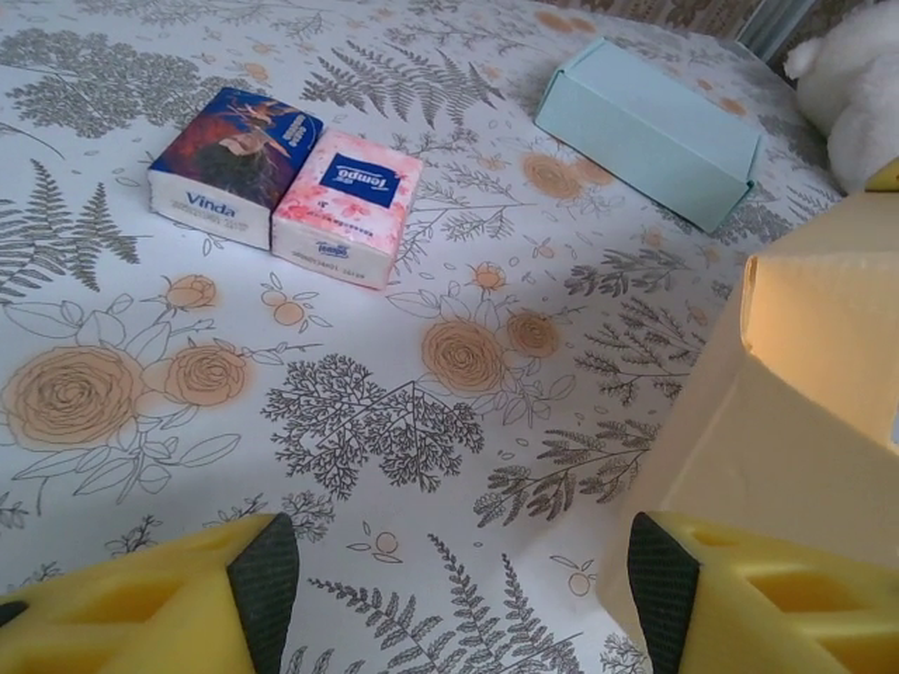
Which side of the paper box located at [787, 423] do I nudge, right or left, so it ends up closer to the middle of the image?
Right.
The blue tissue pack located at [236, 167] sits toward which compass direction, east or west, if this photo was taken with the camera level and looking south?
East.
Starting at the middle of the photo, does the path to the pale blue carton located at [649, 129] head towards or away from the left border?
Away from.
